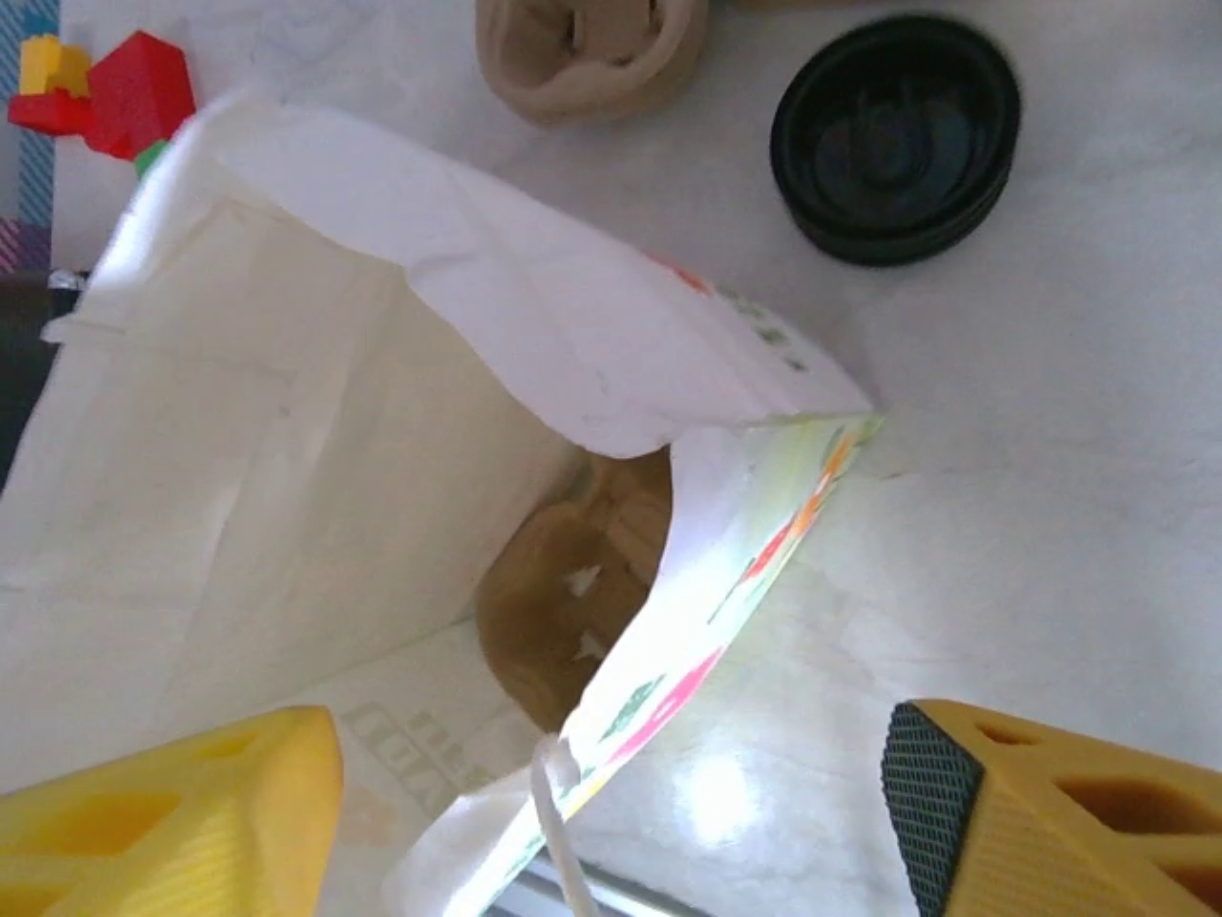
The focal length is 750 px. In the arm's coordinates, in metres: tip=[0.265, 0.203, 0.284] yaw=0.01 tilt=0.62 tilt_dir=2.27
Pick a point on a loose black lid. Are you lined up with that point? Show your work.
Loose black lid: at (894, 138)
Where the gripper would land, going straight down: (860, 540)
Gap right in the picture ≈ 0.020 m
Gap up in the picture ≈ 0.166 m
Picture right, in the arm's axes = (cos(yaw), sin(yaw)) = (cos(0.01), sin(0.01)) = (1.000, 0.010)
Picture up, in the arm's axes = (-sin(yaw), cos(yaw)) = (-0.010, 1.000)
Move = gap right × picture right + gap up × picture up = 0.020 × (1.000, 0.010) + 0.166 × (-0.010, 1.000) = (0.018, 0.166) m
Goal = tip + move = (0.265, 0.203) + (0.018, 0.166) = (0.283, 0.369) m
Length of the move = √(0.018² + 0.166²) = 0.167 m
Lined up (within 0.02 m)? 0.167 ≥ 0.02, so no
